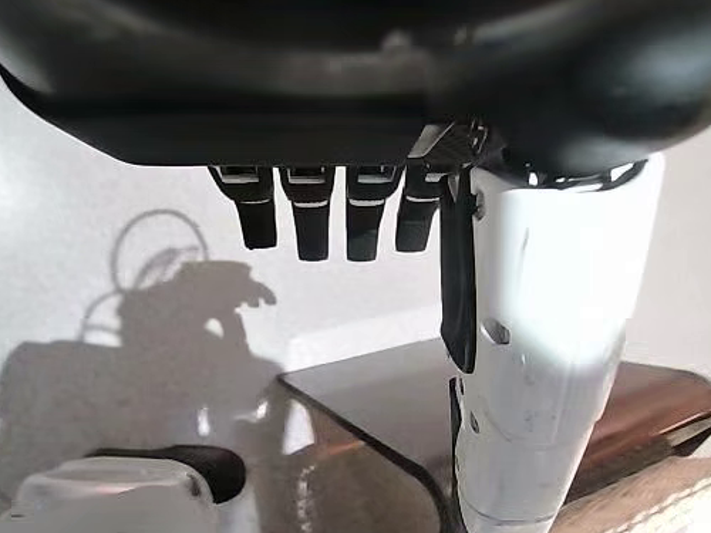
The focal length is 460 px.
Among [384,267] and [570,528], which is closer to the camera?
[570,528]

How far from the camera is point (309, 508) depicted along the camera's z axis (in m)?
0.618

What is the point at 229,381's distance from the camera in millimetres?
617

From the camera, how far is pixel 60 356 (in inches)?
22.09

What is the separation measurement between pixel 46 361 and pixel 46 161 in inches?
10.11

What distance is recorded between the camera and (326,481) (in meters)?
0.632

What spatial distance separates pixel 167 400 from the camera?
589 millimetres

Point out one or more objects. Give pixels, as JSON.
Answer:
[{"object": "dark brown stand", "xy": [401, 424]}]

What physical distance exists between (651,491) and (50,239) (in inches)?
26.14

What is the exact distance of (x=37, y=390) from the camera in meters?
0.547

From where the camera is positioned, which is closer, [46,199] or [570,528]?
[570,528]

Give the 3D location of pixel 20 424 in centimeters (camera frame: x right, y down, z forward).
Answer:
(-40.0, 18.9, 53.6)

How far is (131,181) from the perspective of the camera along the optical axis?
624 millimetres

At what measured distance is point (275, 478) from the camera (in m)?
0.612

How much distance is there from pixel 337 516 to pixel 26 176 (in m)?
0.608

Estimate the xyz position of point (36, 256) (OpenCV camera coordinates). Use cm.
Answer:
(-40.1, -1.2, 57.3)

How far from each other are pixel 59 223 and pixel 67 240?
0.080ft
